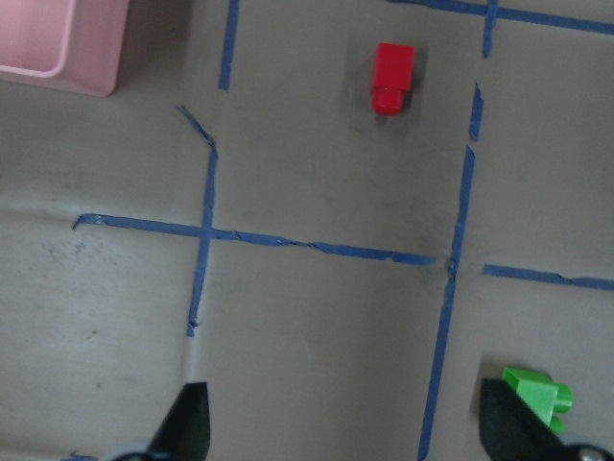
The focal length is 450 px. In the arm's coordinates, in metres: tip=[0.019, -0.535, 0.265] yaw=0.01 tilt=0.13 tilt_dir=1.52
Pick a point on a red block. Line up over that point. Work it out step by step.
Red block: pixel (390, 85)
Going straight down, the gripper lands at: (320, 295)
Offset right in the picture ≈ 0.063 m
Offset up in the picture ≈ 0.184 m
Picture right, in the arm's axes = (cos(yaw), sin(yaw)) = (cos(0.01), sin(0.01)) = (1.000, 0.010)
Picture up, in the arm's axes = (-sin(yaw), cos(yaw)) = (-0.010, 1.000)
Move = offset right × picture right + offset up × picture up = 0.063 × (1.000, 0.010) + 0.184 × (-0.010, 1.000) = (0.061, 0.185) m
Goal = tip + move = (0.019, -0.535) + (0.061, 0.185) = (0.080, -0.350) m
Distance to move = √(0.061² + 0.185²) = 0.195 m
Lined up already (within 0.02 m)? 0.195 ≥ 0.02, so no
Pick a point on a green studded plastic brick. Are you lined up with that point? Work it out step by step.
Green studded plastic brick: pixel (547, 398)
Going straight down, the gripper lands at: (320, 295)
Offset right in the picture ≈ 0.201 m
Offset up in the picture ≈ -0.094 m
Picture right, in the arm's axes = (cos(yaw), sin(yaw)) = (cos(0.01), sin(0.01)) = (1.000, 0.010)
Picture up, in the arm's axes = (-sin(yaw), cos(yaw)) = (-0.010, 1.000)
Move = offset right × picture right + offset up × picture up = 0.201 × (1.000, 0.010) + (-0.094) × (-0.010, 1.000) = (0.202, -0.092) m
Goal = tip + move = (0.019, -0.535) + (0.202, -0.092) = (0.221, -0.627) m
Distance to move = √(0.202² + (-0.092)²) = 0.222 m
Lined up (within 0.02 m)? 0.222 ≥ 0.02, so no
